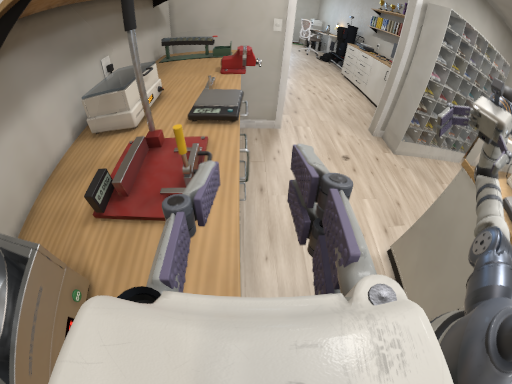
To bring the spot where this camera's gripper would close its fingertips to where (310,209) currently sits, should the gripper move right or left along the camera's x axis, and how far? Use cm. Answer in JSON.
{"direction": "right", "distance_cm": 3.1}

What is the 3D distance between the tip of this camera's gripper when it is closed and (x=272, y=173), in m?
1.65

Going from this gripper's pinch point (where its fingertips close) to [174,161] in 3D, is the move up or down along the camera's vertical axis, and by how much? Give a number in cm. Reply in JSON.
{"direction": "up", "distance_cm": 6.9}

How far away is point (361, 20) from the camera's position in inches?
129.80

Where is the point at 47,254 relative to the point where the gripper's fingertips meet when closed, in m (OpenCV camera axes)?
(-0.291, 0.091, 0.052)

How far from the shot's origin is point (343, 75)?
156.78 inches

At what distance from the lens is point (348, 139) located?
2.20 metres

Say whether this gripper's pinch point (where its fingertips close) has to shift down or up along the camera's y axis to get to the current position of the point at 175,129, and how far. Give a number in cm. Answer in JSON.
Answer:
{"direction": "up", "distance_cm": 9.8}

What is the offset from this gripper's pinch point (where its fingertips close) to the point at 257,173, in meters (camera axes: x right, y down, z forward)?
(0.013, -0.150, 1.625)

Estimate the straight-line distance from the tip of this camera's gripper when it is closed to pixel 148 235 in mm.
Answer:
317

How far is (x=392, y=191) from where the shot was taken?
171.0 cm

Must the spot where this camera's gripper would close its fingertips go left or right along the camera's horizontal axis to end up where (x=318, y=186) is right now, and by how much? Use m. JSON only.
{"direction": "right", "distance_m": 0.032}

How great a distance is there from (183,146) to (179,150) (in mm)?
11

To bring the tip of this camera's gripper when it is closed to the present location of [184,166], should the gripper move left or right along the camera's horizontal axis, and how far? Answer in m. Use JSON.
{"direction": "left", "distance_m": 0.136}

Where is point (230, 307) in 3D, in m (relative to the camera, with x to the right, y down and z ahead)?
(-0.005, 0.025, 0.040)

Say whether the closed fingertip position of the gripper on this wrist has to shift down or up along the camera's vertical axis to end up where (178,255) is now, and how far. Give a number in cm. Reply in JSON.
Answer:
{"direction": "down", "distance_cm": 2.8}

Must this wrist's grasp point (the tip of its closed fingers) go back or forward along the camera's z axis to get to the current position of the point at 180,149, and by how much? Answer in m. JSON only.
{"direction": "forward", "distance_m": 0.219}

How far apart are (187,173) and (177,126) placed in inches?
3.99

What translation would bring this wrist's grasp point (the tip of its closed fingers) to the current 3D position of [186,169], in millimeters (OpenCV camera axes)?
(-132, -39, 258)
